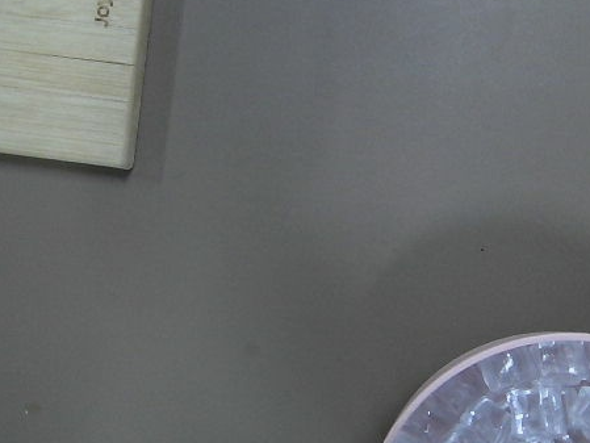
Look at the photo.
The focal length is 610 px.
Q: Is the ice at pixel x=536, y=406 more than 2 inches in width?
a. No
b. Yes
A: a
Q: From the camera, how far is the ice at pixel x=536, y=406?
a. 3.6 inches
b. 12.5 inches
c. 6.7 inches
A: b
